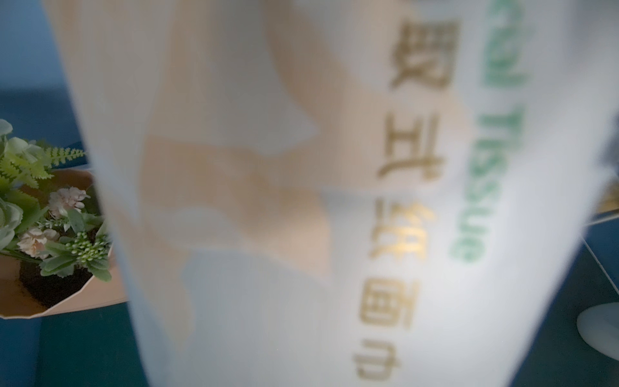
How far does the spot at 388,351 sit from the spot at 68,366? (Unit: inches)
Straight line: 24.3in.
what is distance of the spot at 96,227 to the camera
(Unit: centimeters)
I'd estimate 28.1cm.
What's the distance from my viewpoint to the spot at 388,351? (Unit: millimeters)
Around 64mm.
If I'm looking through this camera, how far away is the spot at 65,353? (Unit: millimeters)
It's roughly 401mm from the lens.
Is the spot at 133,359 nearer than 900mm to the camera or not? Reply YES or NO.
YES
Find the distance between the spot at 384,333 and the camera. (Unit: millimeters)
Around 63mm.
